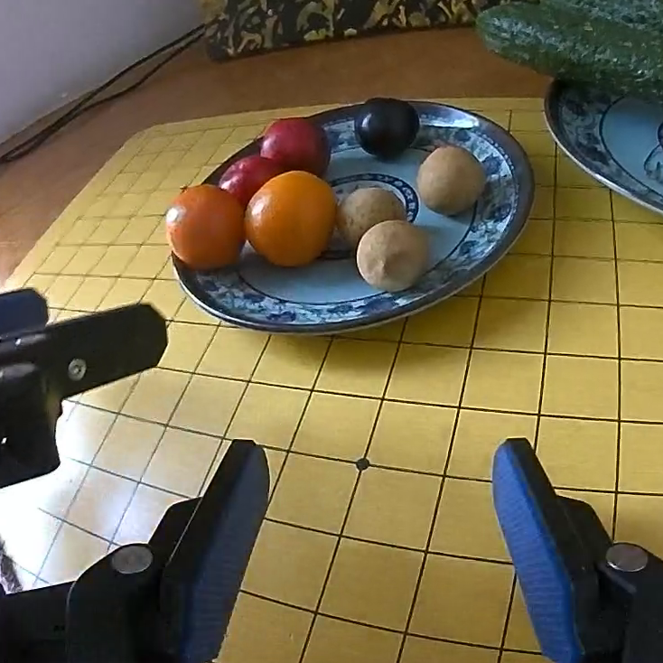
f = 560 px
Down or up in the picture: which way must the small brown round fruit located at [450, 176] go to end up at the oval blue-patterned plate located at [319, 299]?
Answer:
down
Does the width of the small brown round fruit located at [450, 176] exceed 60 millimeters?
Answer:
No.
Which is it in the photo: is the oval blue-patterned plate located at [319, 299] to the left or to the right of the small brown round fruit located at [450, 176]?
Answer:
left
